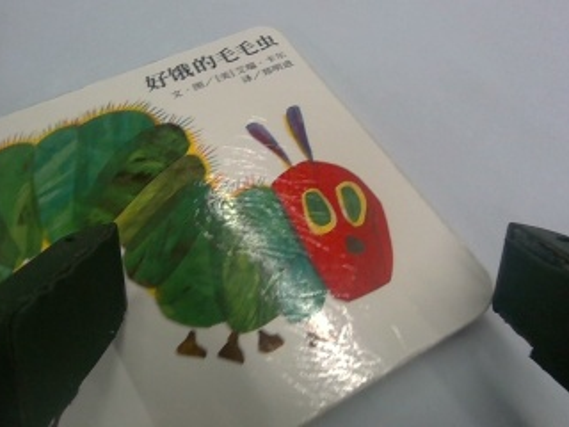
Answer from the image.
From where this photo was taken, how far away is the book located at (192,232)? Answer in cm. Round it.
10 centimeters
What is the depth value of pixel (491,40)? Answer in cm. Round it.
16 centimeters
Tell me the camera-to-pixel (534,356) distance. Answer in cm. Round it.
8 centimeters
